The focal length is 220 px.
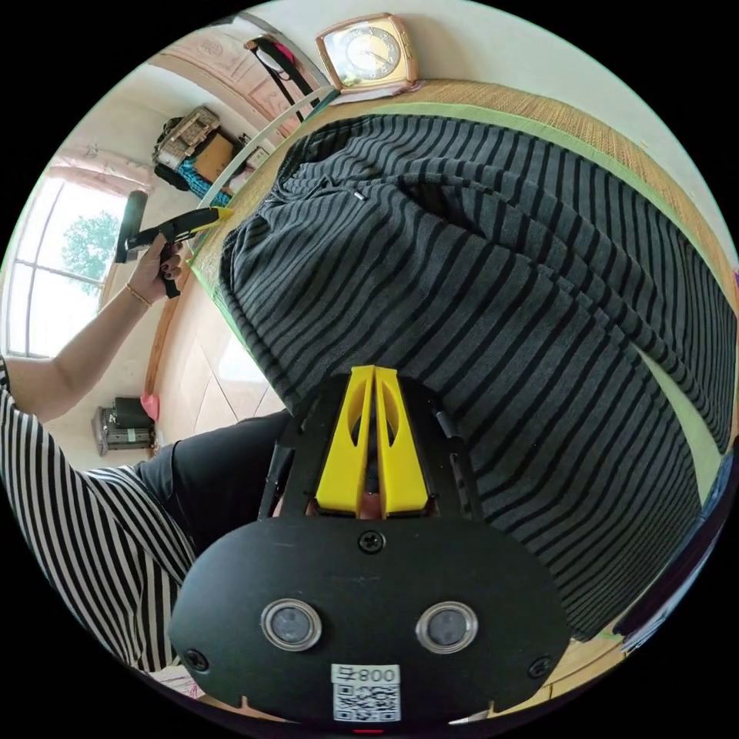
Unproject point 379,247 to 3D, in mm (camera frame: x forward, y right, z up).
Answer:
(202, 6, 134)

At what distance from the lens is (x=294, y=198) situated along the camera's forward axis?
0.283 metres

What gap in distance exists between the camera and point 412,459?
0.235ft

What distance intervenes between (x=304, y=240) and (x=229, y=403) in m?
1.251

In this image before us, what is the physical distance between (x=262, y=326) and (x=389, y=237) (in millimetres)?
195

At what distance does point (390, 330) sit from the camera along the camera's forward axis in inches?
7.89

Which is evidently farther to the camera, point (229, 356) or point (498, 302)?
point (229, 356)

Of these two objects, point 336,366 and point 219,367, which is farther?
point 219,367

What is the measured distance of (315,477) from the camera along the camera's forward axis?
0.065 meters

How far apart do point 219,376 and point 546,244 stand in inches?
63.64

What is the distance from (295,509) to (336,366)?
164mm

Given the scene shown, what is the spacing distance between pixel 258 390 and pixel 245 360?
224 millimetres

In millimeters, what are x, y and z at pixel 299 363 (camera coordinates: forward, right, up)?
(231, -81, 14)

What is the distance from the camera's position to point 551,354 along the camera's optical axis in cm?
14.5

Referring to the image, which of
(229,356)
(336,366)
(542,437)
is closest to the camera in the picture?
(542,437)

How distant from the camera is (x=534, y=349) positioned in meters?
0.151

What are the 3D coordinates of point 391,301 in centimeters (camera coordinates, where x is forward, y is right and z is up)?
(20.2, 1.8, 7.2)

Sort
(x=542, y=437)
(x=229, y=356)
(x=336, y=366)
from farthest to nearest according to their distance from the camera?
1. (x=229, y=356)
2. (x=336, y=366)
3. (x=542, y=437)

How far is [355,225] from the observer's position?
20.8cm

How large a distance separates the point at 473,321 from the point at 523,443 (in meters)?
0.111

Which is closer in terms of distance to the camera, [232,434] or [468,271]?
[468,271]

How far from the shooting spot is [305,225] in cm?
26.3

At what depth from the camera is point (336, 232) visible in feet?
0.732
